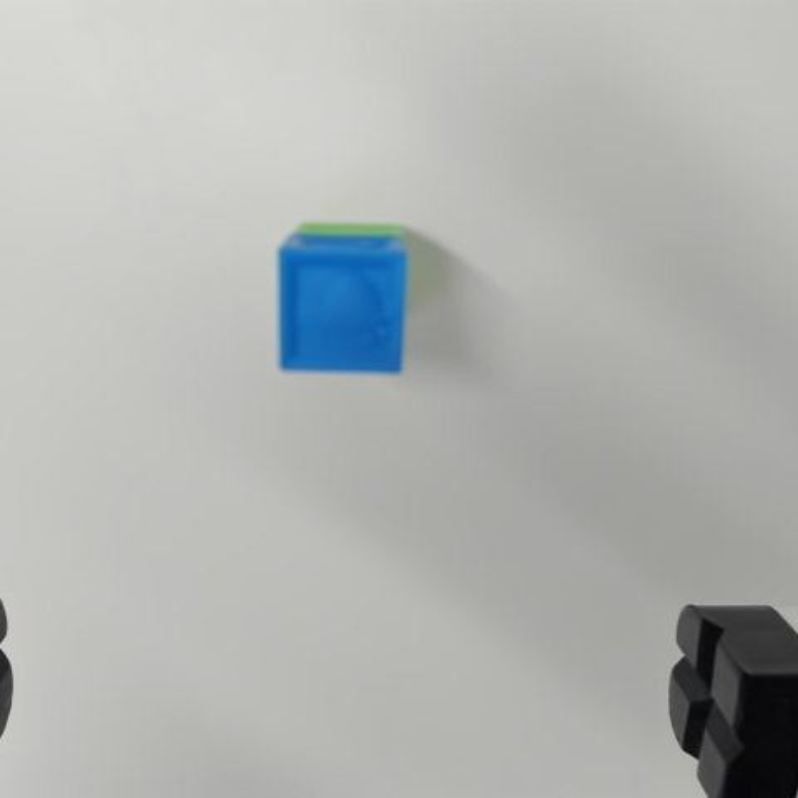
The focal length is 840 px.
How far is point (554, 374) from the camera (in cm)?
47.4
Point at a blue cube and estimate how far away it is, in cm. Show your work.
Pixel: (339, 281)
Edge pixels: (280, 297), (405, 301)
Apparent size = sqrt((405 - 280)**2 + (301 - 297)**2) = 125 px
Actual size ~ 5.3 cm
Distance from the camera = focal length * actual size / apparent size = 840 * 5.3 / 125 = 35.6 cm
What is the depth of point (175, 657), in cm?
52.6
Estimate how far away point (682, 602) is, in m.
0.51
